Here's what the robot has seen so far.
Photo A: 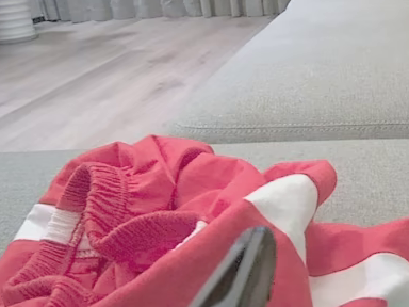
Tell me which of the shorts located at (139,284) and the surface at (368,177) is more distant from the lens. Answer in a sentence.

The surface at (368,177) is more distant.

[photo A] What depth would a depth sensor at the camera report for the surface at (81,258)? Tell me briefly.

Looks like 307 millimetres.

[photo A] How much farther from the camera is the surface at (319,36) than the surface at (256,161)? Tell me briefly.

by 520 millimetres

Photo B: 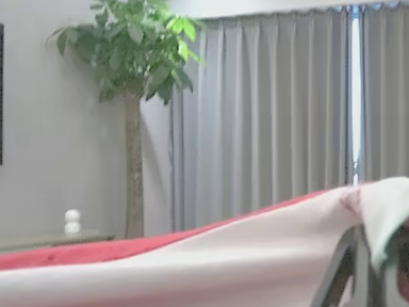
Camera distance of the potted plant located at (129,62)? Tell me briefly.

Somewhere near 3505 millimetres.

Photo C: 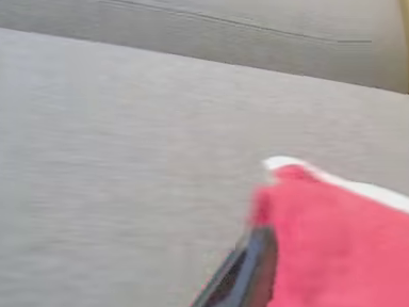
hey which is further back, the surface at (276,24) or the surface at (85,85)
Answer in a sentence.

The surface at (276,24) is the more distant one.

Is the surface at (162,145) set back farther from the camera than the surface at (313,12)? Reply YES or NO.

NO

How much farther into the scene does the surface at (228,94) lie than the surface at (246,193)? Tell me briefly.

77 millimetres behind.

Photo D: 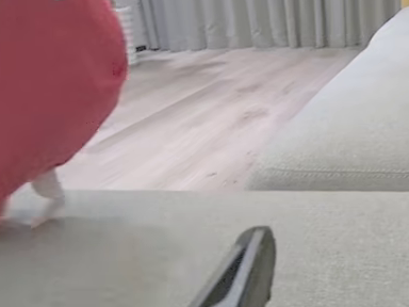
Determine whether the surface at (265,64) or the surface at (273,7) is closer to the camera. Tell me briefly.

Looks like the surface at (265,64).

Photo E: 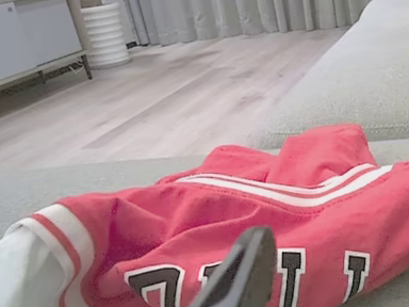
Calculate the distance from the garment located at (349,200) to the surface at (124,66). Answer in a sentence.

It's about 3415 millimetres.

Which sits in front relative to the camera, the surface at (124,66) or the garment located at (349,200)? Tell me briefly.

Going with the garment located at (349,200).

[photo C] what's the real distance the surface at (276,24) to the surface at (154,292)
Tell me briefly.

Best guess: 335 millimetres.

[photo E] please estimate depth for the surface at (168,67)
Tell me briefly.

Approximately 3278 millimetres.

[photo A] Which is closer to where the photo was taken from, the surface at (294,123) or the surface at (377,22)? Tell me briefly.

The surface at (294,123), by the look of it.

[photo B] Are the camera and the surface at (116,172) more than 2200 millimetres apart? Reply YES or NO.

YES

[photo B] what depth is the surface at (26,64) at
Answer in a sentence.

The camera is 3304 millimetres from the surface at (26,64).

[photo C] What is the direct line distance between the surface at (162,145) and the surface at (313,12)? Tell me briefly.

About 281 millimetres, straight-line.

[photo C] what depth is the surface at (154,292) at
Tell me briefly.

Maybe 199 millimetres.

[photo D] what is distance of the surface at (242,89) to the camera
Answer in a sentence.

That's 2765 millimetres.

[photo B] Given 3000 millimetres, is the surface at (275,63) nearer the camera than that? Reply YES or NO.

NO

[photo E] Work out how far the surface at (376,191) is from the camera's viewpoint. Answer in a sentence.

The camera is 267 millimetres from the surface at (376,191).

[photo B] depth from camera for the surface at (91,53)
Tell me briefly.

3547 millimetres or so.

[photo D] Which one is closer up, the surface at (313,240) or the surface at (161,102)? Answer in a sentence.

The closer one is the surface at (313,240).

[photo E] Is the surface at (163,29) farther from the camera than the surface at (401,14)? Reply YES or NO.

YES

